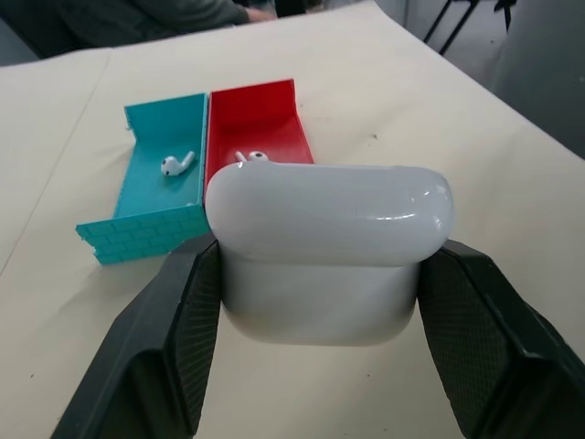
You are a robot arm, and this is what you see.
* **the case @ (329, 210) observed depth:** 7.6 centimetres
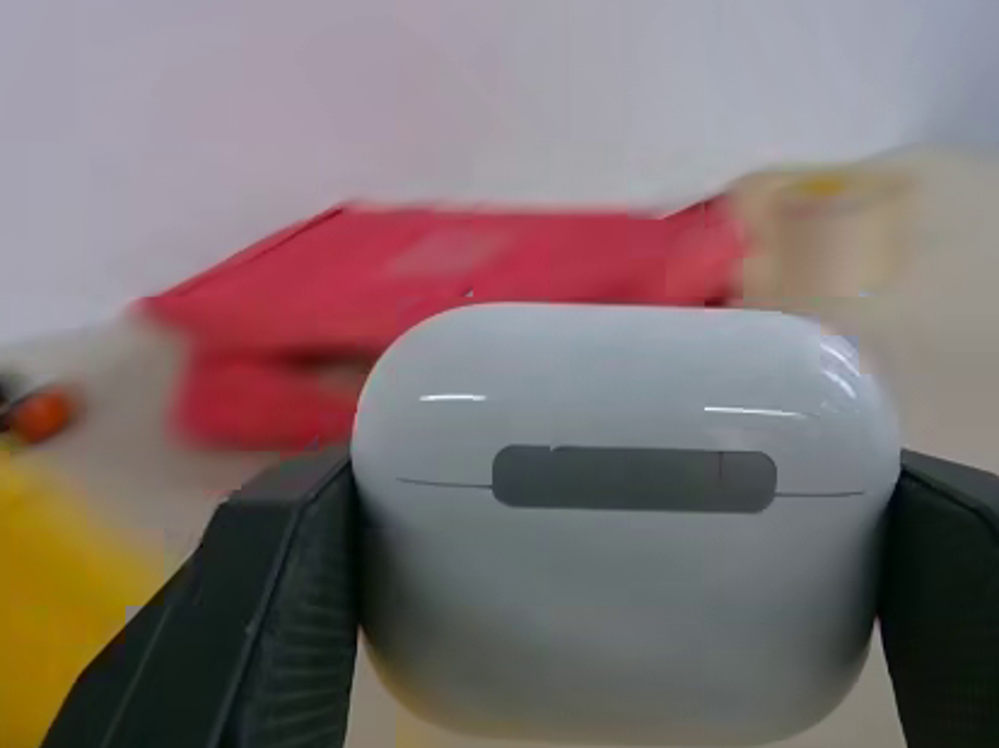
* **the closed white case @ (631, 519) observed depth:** 8.6 centimetres
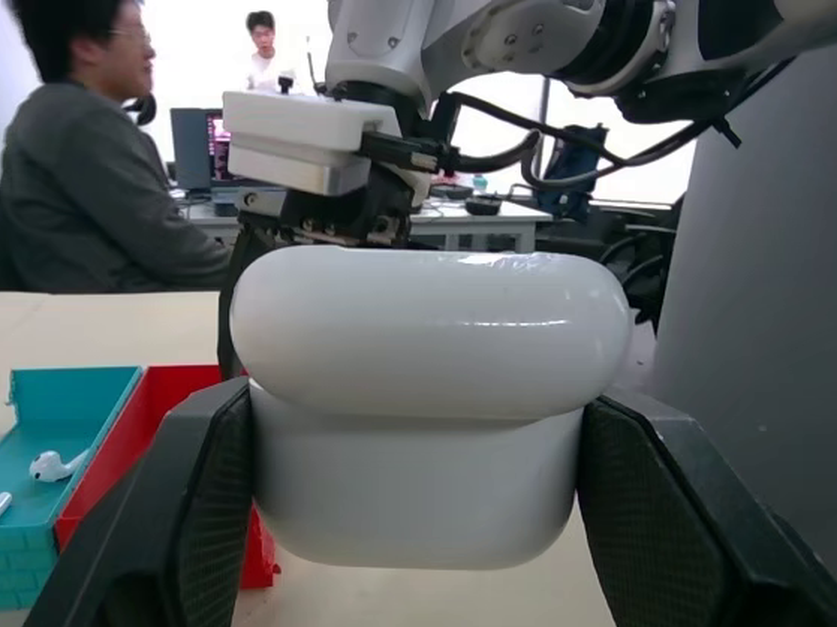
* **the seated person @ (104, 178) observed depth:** 94.3 centimetres
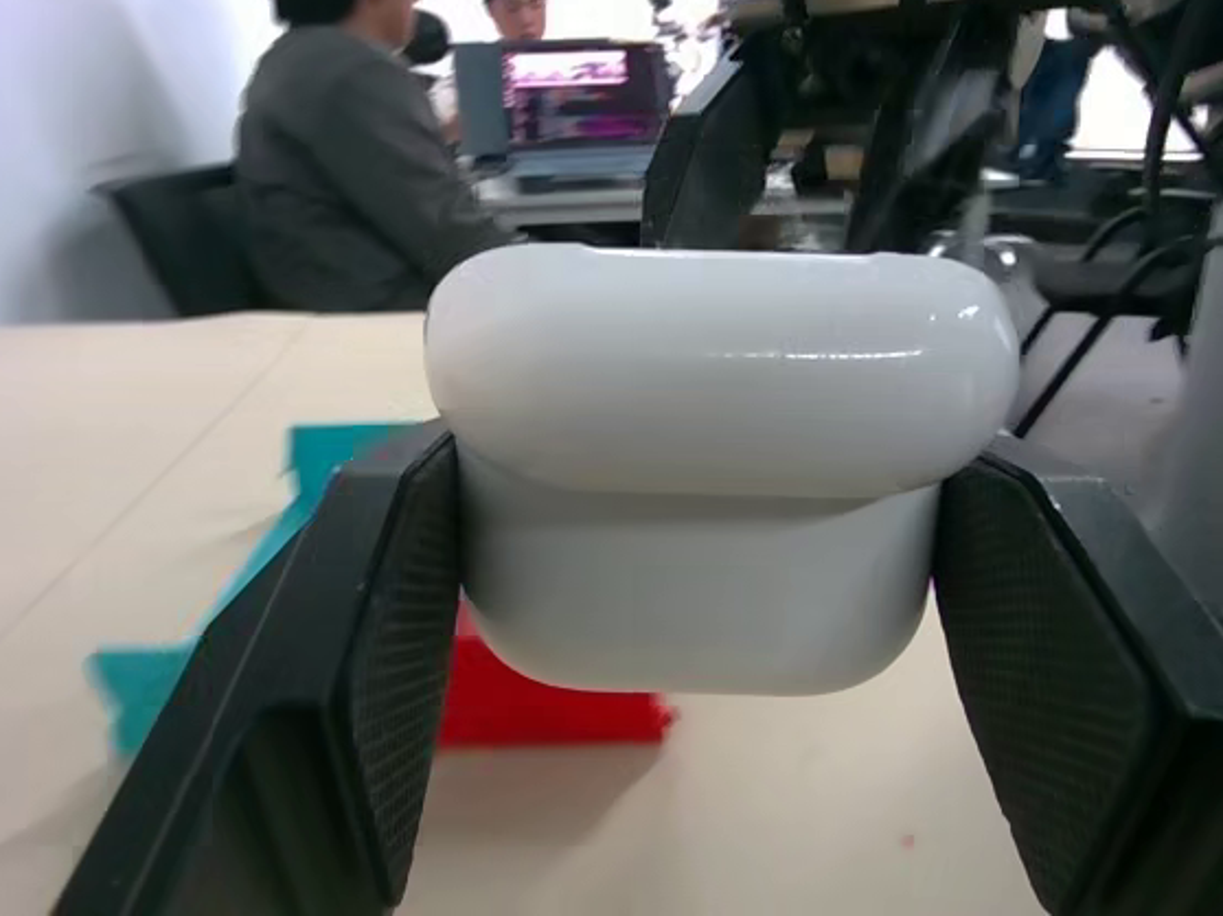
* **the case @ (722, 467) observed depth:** 7.8 centimetres
